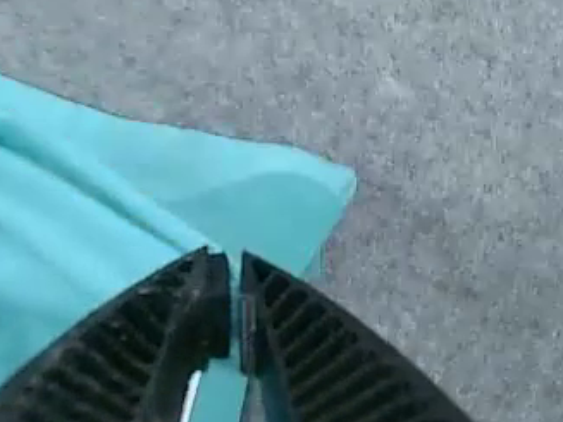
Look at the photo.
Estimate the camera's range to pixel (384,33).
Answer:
Pixel (384,33) sits about 31.3 centimetres away.
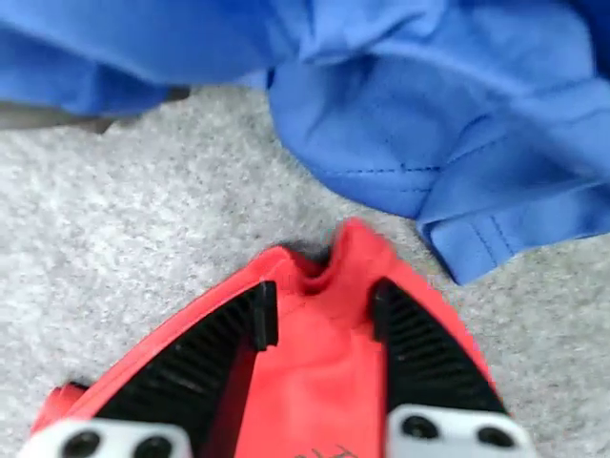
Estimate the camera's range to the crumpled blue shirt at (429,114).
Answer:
The crumpled blue shirt at (429,114) sits about 10.6 centimetres away.
